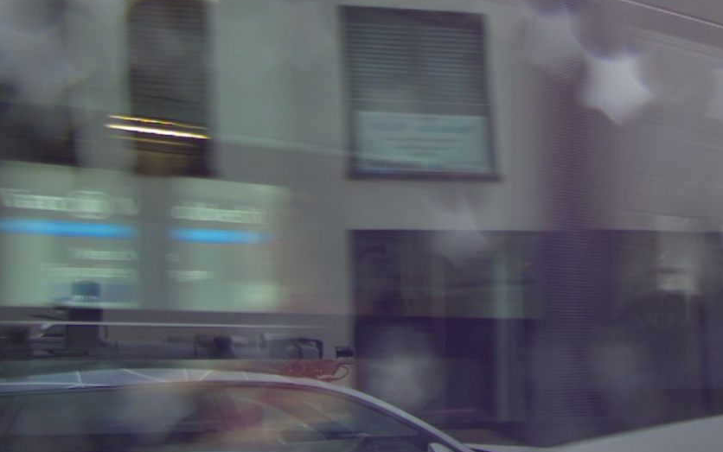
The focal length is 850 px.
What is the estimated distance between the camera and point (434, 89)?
2186 millimetres

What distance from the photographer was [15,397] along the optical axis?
5.47 ft

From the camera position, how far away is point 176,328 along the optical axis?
1751mm

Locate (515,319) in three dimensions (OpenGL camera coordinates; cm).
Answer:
(40, -23, -216)

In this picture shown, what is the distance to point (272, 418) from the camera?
6.92 feet

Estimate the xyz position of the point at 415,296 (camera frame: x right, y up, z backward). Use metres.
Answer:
(0.16, -0.20, -2.50)

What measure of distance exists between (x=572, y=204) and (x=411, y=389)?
2.23 feet

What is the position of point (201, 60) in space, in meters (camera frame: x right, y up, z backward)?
(-0.34, 0.34, -2.01)

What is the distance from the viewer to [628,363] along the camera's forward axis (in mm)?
3189

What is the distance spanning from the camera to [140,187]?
182cm

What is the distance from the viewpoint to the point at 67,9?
168 centimetres

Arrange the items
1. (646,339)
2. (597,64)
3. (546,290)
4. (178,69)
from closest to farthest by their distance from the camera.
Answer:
(178,69) → (546,290) → (597,64) → (646,339)

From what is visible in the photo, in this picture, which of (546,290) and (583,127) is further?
(583,127)

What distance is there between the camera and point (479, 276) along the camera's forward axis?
2.28 m

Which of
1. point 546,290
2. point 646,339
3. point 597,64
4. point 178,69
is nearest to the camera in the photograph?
point 178,69

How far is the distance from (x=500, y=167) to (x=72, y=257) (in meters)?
1.09

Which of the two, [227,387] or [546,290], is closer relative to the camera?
[546,290]

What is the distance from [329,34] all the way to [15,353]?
0.94 meters

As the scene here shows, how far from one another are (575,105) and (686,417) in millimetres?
962

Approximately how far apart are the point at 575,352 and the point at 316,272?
69cm

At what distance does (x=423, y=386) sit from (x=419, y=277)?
299mm

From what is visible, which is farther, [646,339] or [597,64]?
[646,339]

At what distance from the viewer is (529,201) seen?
83.4 inches
